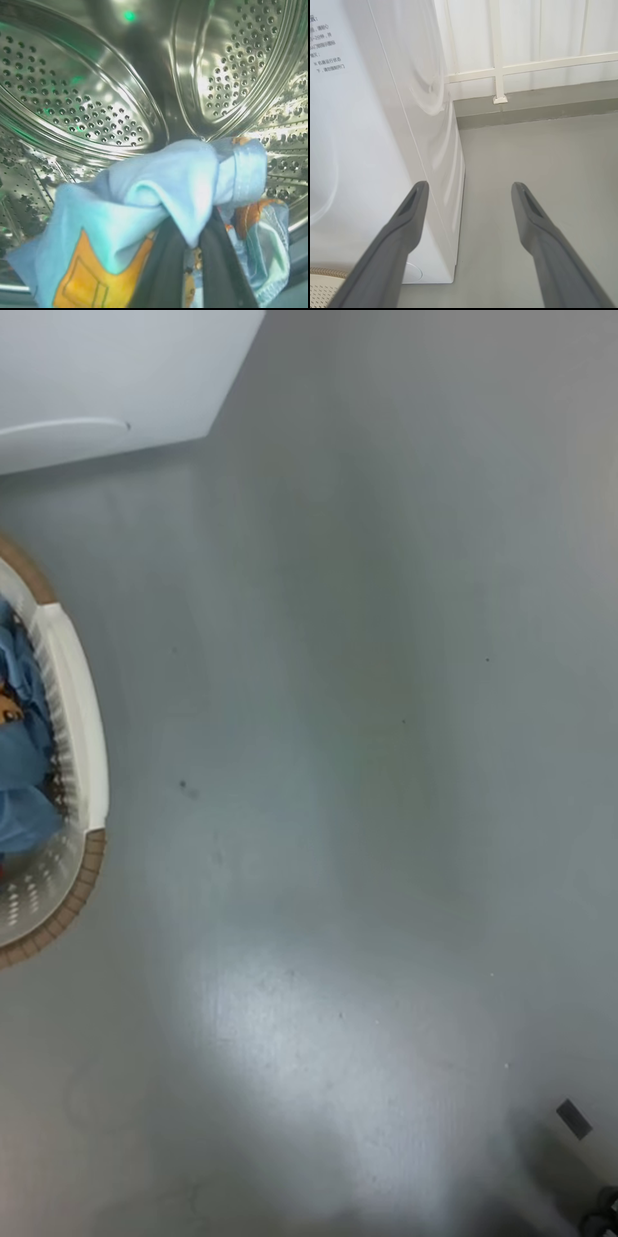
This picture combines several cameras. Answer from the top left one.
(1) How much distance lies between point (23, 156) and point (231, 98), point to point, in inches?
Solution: 13.4 inches
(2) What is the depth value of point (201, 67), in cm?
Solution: 33.7 centimeters
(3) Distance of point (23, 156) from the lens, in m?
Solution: 0.342 meters
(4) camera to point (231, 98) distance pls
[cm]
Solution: 36.5 centimeters
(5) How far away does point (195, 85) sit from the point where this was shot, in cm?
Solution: 35.1 centimeters
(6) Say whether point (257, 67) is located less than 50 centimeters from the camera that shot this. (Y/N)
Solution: Y
